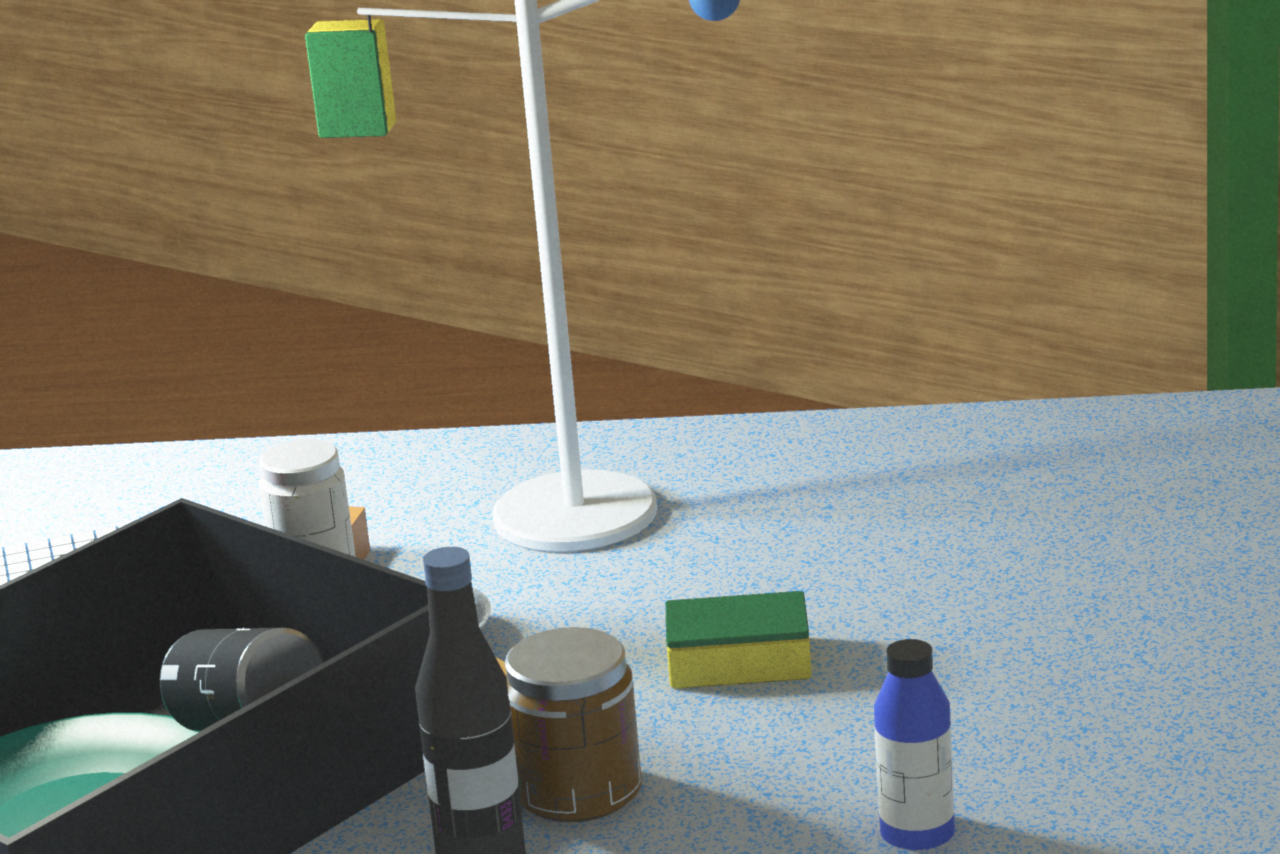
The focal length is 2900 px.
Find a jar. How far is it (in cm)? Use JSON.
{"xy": [573, 724], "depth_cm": 194.8}
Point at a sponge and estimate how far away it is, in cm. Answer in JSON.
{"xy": [737, 639], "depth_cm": 212.9}
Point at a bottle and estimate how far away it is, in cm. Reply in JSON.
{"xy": [913, 751], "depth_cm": 188.9}
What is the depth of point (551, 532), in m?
2.376
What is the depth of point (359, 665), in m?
1.990
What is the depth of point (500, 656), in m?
2.215
